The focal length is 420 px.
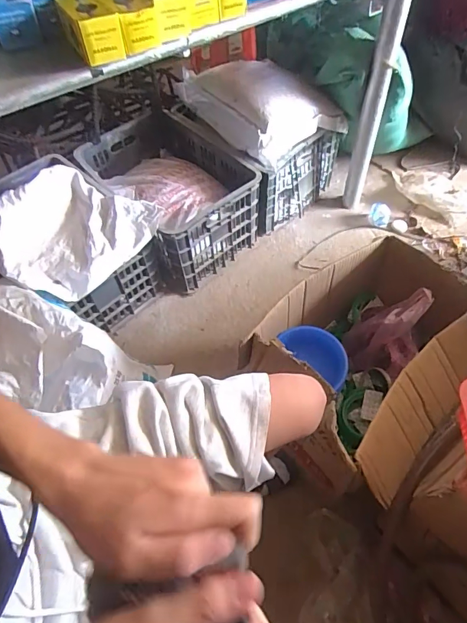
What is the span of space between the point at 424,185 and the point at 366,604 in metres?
1.319

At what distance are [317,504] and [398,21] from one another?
120.9 centimetres

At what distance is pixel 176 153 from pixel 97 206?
1.597ft

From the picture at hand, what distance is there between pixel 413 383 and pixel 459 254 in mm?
758

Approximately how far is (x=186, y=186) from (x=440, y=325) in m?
0.832

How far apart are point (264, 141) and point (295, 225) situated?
14.58 inches

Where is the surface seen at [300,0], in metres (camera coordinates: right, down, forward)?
(0.155, -0.716, 0.962)

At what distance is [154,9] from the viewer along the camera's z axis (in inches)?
30.64

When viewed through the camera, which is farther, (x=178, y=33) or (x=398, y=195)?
(x=398, y=195)

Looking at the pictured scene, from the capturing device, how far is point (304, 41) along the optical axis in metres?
1.343

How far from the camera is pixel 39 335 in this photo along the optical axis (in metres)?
0.728

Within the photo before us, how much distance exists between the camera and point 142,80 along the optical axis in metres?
1.634

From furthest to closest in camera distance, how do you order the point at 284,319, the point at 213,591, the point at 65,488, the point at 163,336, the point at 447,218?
the point at 447,218 → the point at 163,336 → the point at 284,319 → the point at 65,488 → the point at 213,591

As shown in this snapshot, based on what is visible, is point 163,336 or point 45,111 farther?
point 45,111

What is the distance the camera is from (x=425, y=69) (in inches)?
53.10

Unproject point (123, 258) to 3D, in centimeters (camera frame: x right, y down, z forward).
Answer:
(-25.9, -12.6, 101.3)

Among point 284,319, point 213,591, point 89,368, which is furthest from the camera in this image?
point 284,319

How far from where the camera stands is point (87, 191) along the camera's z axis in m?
1.116

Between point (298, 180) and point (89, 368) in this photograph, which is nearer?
point (89, 368)

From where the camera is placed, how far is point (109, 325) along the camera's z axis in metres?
1.238

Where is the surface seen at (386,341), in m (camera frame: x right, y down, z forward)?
(0.344, 0.066, 0.916)

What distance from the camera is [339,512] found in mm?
937

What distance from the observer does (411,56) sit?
134.0 centimetres
